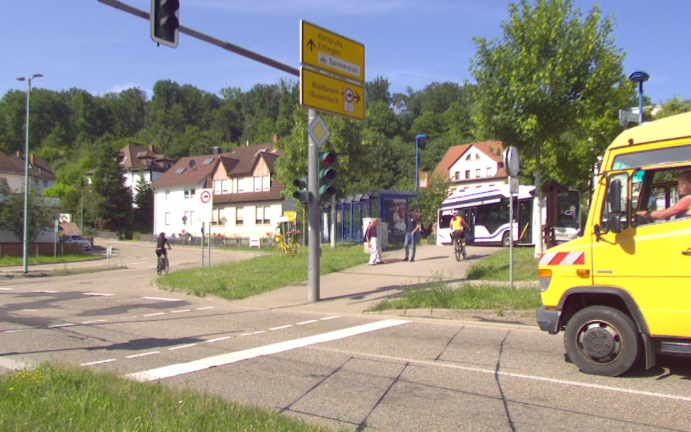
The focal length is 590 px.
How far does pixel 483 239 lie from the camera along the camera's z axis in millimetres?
30761

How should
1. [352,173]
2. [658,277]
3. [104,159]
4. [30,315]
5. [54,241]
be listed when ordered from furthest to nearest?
[104,159]
[54,241]
[352,173]
[30,315]
[658,277]

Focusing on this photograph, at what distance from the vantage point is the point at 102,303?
16.1m

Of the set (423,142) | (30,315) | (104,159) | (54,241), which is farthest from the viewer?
(104,159)

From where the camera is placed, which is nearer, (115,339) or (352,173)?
(115,339)

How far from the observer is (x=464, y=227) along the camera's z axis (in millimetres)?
20827

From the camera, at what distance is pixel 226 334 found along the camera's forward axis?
10.3 m

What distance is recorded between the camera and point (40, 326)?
37.4 feet

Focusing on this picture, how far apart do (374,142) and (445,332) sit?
17.6 meters

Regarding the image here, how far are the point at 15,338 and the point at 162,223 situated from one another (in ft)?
201

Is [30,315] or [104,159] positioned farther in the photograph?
[104,159]

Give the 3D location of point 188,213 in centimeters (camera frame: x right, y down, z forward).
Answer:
(-1795, -23, 6650)

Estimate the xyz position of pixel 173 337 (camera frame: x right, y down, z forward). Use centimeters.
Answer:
(-302, 207, 1015)

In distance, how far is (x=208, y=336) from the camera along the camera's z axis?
33.2 ft

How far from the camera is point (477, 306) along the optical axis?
36.8 ft

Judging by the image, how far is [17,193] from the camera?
5172cm

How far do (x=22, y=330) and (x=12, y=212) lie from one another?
36.8 metres

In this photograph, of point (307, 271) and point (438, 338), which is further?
point (307, 271)

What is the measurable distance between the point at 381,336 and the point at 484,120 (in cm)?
1112

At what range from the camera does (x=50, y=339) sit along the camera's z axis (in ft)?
32.1

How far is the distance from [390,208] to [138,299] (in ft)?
47.9

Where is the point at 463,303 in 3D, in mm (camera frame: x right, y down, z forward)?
(2298, 1663, 11646)

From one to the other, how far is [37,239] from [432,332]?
1688 inches
